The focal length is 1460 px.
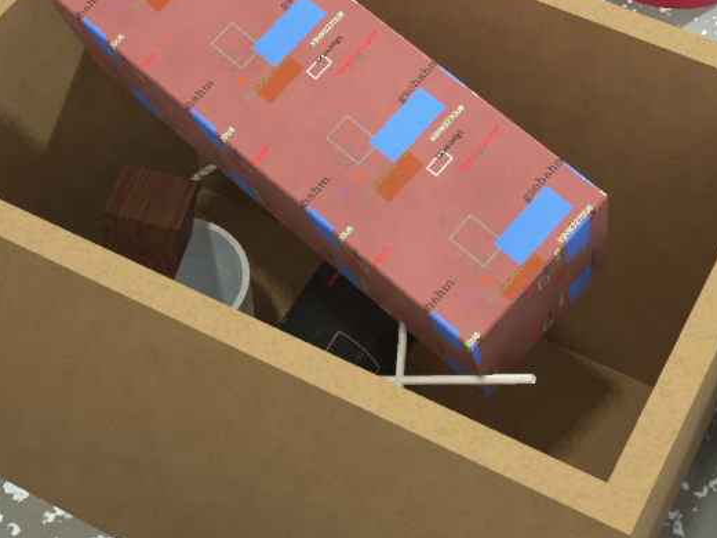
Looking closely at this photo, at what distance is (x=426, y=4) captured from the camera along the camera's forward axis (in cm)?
58.5

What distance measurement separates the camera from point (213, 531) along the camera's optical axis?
595 millimetres

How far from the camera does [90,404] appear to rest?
55.9 centimetres

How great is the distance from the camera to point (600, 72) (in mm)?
564

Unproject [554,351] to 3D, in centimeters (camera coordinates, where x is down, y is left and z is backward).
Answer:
(4.0, -9.6, -71.8)

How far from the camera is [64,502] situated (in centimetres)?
66.3

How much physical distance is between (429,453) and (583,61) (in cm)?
19.0

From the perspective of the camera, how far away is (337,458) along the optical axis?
0.485 meters

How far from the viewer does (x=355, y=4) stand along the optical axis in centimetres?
50.0

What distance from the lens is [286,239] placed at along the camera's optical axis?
0.757 metres

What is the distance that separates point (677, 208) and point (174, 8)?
0.226 meters

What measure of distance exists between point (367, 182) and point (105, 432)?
165 millimetres

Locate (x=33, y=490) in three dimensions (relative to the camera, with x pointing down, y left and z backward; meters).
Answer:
(0.100, 0.147, -0.671)
